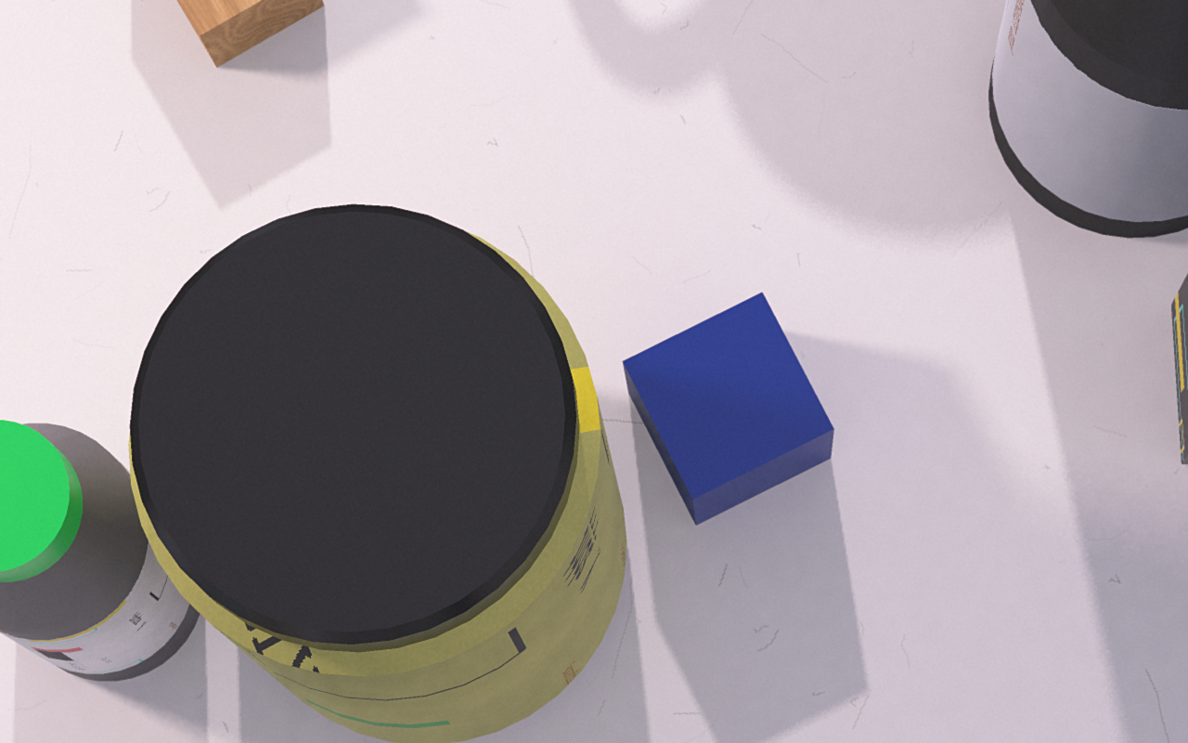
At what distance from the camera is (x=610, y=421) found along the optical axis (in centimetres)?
76.3

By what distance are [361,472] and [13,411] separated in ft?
0.613

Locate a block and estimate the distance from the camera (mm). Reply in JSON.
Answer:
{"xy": [729, 408], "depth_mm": 727}

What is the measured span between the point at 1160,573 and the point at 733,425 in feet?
0.346

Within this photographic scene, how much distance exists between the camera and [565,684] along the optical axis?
742 millimetres

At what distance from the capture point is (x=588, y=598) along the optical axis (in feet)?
2.249

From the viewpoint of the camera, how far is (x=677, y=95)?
0.779m

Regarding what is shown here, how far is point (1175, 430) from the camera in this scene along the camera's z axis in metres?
0.756

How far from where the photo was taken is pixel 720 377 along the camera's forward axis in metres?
0.729

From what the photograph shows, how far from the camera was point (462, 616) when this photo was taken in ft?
1.990

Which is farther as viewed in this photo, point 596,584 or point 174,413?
point 596,584

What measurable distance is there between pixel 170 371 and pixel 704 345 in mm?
155

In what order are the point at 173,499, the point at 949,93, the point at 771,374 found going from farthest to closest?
1. the point at 949,93
2. the point at 771,374
3. the point at 173,499

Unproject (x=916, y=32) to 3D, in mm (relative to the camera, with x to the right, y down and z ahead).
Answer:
(76, -79, 779)

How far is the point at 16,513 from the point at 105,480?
0.032m

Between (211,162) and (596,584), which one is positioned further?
(211,162)

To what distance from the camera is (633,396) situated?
75.1 centimetres

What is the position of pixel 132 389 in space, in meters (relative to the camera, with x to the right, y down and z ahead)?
(-0.107, 0.004, 0.770)
